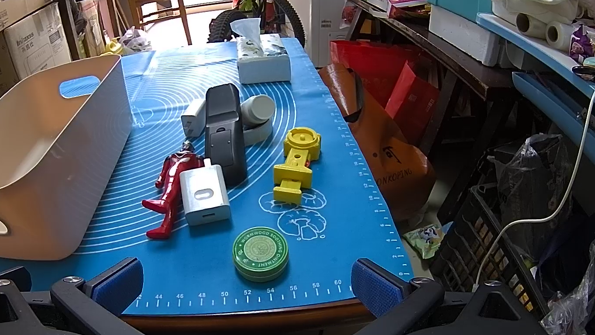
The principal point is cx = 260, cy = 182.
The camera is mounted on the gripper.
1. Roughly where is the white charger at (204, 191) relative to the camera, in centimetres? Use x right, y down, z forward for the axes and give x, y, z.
(-5.0, 0.6, 32.4)
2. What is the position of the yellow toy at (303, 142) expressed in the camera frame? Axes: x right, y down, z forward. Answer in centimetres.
(5.8, -5.2, 38.3)
